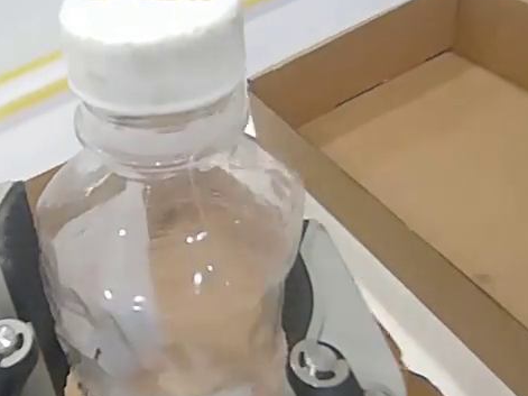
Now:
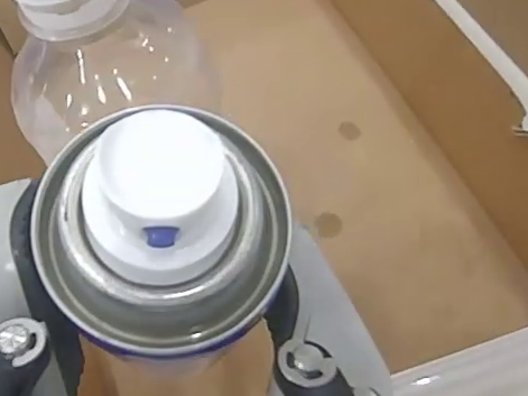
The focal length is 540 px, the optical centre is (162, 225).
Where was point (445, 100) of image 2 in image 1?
hidden
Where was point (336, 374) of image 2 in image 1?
on the gripper
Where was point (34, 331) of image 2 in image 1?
on the gripper
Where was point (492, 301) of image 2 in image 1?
out of view
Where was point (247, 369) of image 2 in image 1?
out of view
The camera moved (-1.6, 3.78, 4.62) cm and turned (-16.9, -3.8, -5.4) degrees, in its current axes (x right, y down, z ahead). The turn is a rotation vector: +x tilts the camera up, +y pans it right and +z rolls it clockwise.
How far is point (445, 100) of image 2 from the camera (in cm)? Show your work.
Match in image 1: hidden, so can't triangulate
Depth ≈ 25.1 cm
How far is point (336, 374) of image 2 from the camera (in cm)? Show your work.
Match in image 1: it moves with the camera, so can't triangulate
Depth ≈ 9.1 cm
